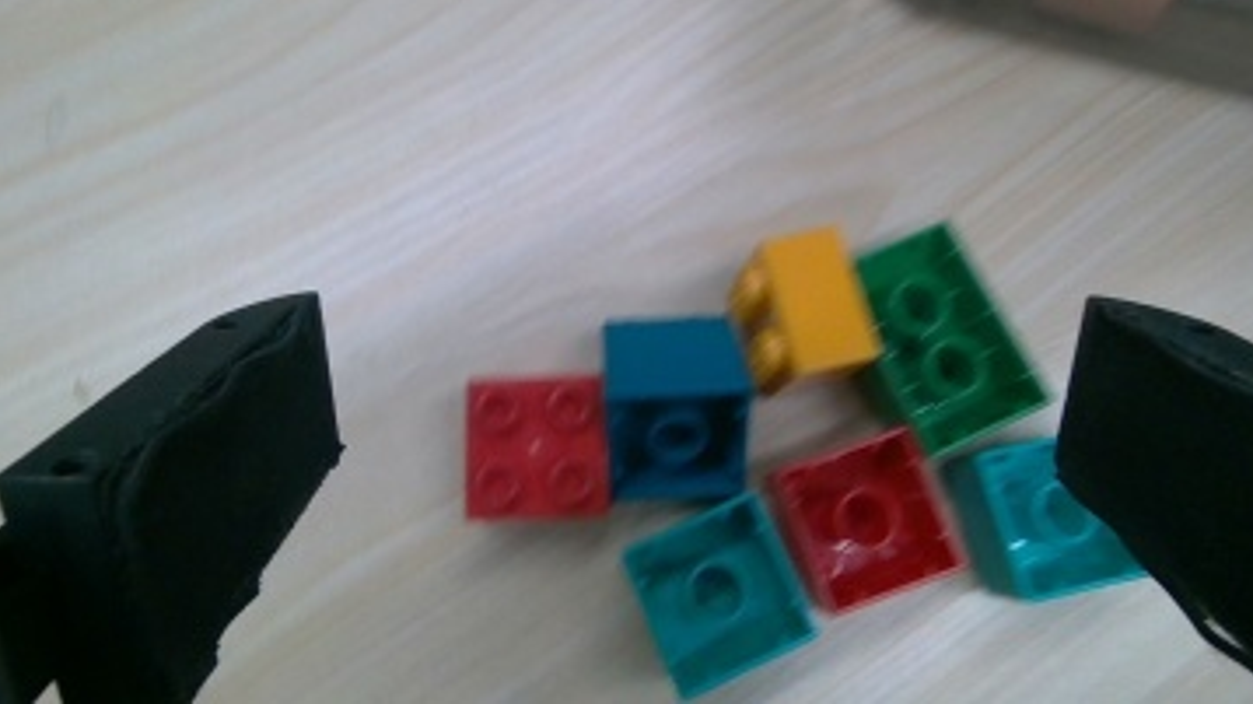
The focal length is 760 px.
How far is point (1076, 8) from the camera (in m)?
0.219
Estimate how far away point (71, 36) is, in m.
0.225
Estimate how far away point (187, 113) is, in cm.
21.7
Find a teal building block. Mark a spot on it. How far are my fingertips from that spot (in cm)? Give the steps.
Where the fingertips would meet: pixel (690, 334), depth ≈ 11.4 cm
Teal building block: pixel (712, 572), depth ≈ 16.2 cm
Ahead = object depth - fingertip depth = 16.2 - 11.4 = 4.8 cm
Right of the fingertips ≈ 0.9 cm
Down from the fingertips ≈ 5.4 cm
Distance = √(ahead² + right² + down²) = √(4.8² + 0.9² + 5.4²) = 7.3 cm
